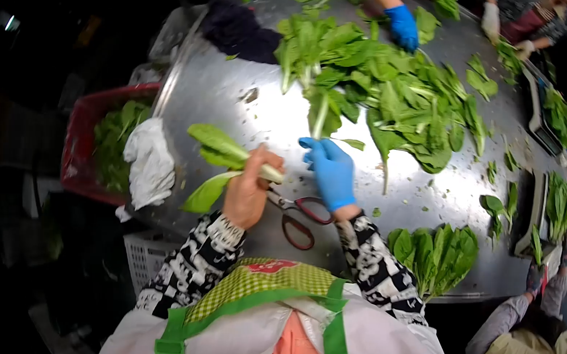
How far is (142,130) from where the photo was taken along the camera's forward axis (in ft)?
1.59

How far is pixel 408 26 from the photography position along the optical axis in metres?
0.43

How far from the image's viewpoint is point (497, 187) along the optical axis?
459 mm

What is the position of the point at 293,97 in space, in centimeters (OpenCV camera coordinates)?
(2.4, -19.3, 51.7)

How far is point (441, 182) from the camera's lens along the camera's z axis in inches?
18.66

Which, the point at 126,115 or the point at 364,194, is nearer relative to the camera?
the point at 364,194

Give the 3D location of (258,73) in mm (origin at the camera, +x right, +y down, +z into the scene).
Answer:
(-69, -265, 529)

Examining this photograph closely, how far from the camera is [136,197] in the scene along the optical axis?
0.47 m

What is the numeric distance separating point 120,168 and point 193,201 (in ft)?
2.53

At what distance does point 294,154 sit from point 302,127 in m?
0.07

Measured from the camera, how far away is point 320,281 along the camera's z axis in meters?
0.30

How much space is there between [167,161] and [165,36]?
122.8 centimetres

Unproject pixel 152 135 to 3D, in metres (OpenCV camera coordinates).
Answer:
(-0.334, -0.101, 0.489)

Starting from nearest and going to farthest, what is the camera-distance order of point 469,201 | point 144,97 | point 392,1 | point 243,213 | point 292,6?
point 243,213 → point 392,1 → point 469,201 → point 292,6 → point 144,97

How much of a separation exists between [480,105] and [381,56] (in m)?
0.40

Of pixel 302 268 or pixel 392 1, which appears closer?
pixel 302 268

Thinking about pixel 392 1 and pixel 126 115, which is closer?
pixel 392 1

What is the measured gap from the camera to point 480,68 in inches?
18.85

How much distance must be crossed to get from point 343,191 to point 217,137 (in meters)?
0.20

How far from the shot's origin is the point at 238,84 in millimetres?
528

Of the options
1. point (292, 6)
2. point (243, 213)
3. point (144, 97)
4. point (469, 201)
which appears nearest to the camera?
point (243, 213)

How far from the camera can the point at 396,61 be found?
0.45 meters

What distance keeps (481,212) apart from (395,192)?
1.065ft
